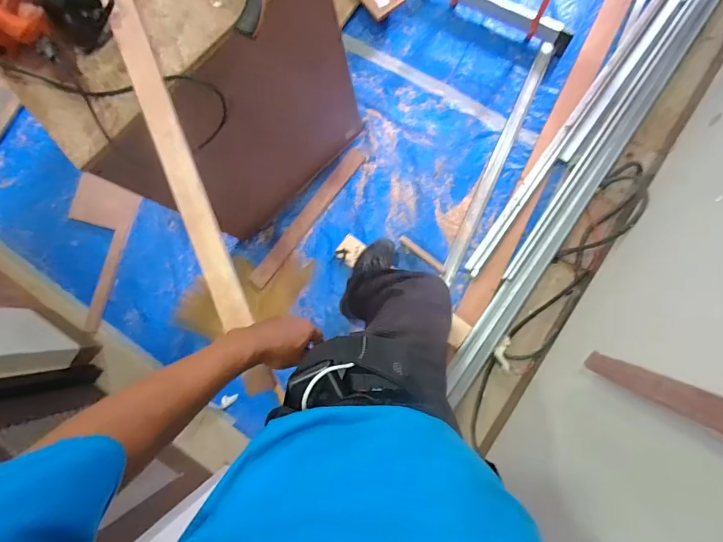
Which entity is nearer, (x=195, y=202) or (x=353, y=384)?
(x=353, y=384)

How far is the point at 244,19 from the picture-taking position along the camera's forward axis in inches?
28.22

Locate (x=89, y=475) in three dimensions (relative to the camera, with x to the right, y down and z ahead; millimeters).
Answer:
(-176, 132, 260)

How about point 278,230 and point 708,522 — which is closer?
point 708,522

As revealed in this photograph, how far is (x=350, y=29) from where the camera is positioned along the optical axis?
1.574 metres

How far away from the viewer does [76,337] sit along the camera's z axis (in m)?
1.589

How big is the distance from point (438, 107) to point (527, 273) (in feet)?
2.247

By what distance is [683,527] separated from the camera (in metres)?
0.471

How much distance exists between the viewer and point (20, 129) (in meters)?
1.670

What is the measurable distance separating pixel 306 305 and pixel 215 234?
32.40 inches

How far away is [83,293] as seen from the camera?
1552mm

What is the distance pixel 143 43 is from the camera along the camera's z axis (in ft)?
2.367

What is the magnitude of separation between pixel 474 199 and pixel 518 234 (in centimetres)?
19.6

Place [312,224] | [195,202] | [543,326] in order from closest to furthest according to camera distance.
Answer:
1. [195,202]
2. [543,326]
3. [312,224]

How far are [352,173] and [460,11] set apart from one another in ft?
2.425

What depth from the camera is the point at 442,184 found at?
4.729 ft

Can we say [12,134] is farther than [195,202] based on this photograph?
Yes

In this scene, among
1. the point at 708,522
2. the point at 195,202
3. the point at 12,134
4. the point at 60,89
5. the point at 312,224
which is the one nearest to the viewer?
the point at 708,522

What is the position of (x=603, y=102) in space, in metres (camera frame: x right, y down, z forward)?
(0.863, -0.600, 1.433)

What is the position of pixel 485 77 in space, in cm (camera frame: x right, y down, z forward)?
(45.9, -71.8, 149.3)

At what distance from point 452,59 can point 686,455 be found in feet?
4.769

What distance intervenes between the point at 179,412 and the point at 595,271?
1.253m

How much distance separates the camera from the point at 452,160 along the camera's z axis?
1456mm
